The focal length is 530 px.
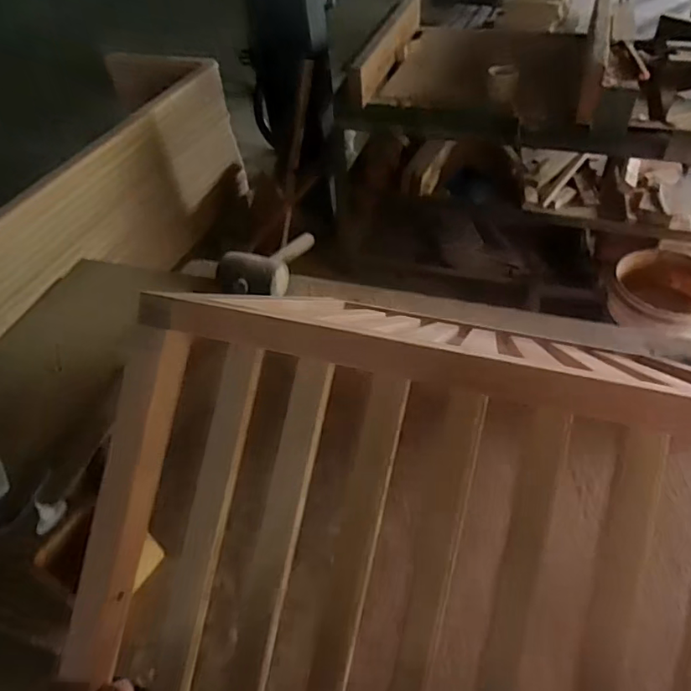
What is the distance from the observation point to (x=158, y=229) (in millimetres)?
1895

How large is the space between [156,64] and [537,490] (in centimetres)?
215.1

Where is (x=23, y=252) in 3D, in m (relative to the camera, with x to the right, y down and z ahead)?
(-0.920, -0.265, 1.518)

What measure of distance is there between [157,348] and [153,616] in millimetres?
392

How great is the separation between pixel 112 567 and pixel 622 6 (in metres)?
2.063

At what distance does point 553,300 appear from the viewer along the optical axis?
189.6 cm

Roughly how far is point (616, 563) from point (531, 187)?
5.091 feet

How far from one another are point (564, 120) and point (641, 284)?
1.869ft

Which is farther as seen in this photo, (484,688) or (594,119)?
(594,119)

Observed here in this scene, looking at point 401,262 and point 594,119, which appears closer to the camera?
point 594,119

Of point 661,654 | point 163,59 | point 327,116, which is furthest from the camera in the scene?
point 163,59

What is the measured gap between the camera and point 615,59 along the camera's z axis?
1420mm

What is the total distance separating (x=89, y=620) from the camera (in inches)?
18.57

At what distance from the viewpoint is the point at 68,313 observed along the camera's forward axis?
968 millimetres

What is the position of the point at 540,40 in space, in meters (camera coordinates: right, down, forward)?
(0.563, -0.880, 1.533)

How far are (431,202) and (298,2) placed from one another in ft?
2.474

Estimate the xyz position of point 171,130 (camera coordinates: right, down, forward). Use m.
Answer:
(-0.603, -0.745, 1.839)

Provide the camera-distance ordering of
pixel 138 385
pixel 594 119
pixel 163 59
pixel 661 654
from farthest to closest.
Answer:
pixel 163 59 > pixel 594 119 > pixel 138 385 > pixel 661 654

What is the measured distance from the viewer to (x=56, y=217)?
1.593m

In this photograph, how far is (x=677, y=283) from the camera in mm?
1639

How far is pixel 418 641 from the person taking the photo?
420 mm

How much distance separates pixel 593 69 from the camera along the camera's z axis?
4.373ft
